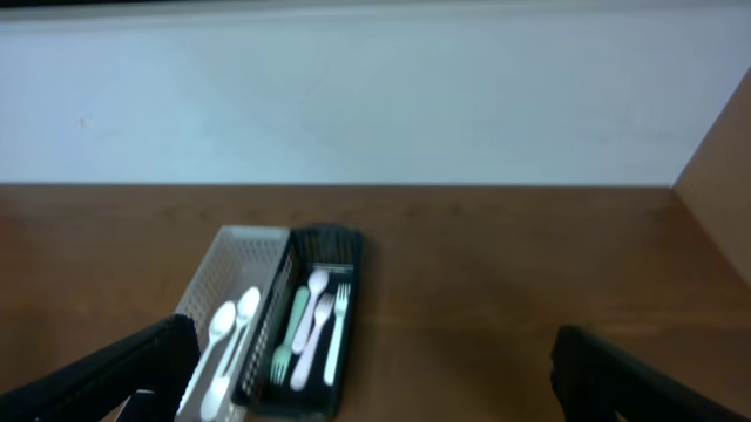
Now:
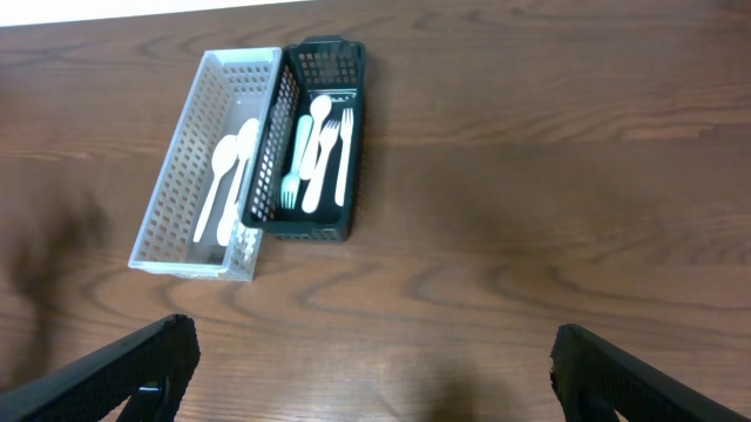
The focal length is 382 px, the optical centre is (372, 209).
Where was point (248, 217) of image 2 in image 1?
[236, 394]
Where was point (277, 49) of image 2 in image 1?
[286, 230]
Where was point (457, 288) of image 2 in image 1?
out of view
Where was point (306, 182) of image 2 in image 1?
[297, 356]
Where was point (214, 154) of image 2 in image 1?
[212, 319]
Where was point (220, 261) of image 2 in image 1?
out of view
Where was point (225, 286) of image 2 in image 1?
out of view
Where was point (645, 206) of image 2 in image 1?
hidden
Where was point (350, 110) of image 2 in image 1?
[344, 287]
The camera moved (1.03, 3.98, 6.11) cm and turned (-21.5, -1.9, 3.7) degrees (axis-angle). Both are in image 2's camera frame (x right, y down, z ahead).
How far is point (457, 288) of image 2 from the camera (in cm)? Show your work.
Match in image 1: out of view, so can't triangulate
Estimated depth ≈ 46.3 cm
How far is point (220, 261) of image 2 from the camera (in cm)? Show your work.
Match in image 1: out of view, so can't triangulate
Estimated depth ≈ 51.3 cm
